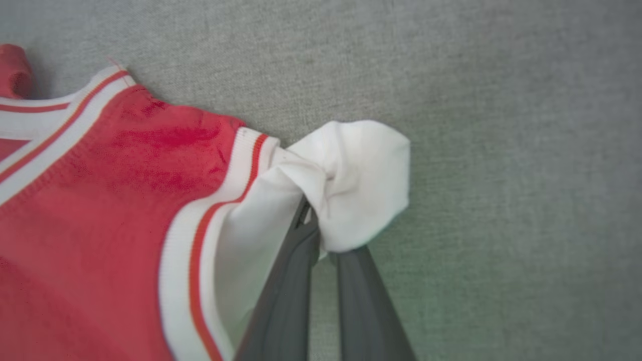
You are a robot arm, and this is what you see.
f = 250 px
Comparing the surface at (222, 93) with the surface at (58, 66), the nearer to the camera is the surface at (222, 93).
Judging by eye, the surface at (490, 46) is 0.088 m from the camera.
The camera depth at the surface at (575, 166) is 0.083 m.
The additional distance from the camera to the surface at (122, 13), beyond the surface at (429, 330), is 0.023 m.
